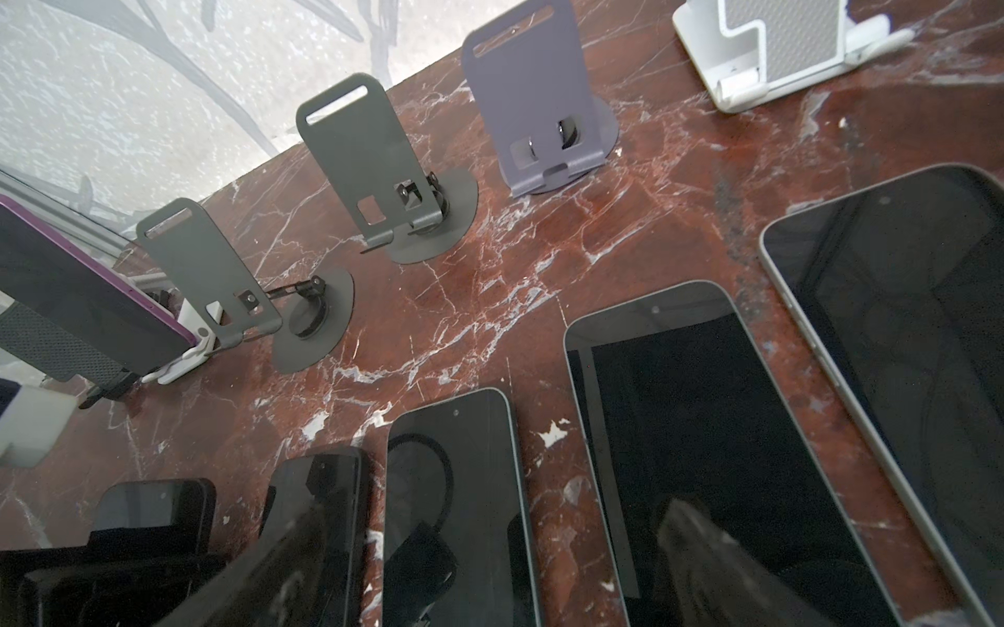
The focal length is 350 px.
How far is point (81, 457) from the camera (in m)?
0.343
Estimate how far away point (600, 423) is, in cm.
14.8
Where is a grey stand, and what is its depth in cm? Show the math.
Location: (552, 127)
Endpoints: (482, 117), (587, 76)
Size in pixels = √((587 - 482)² + (117 - 76)²) = 113 px
True size ≈ 5.8 cm
Depth = focal length · true size / size in pixels = 350 · 5.8 / 113 = 18.0 cm
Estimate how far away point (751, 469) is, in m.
0.121
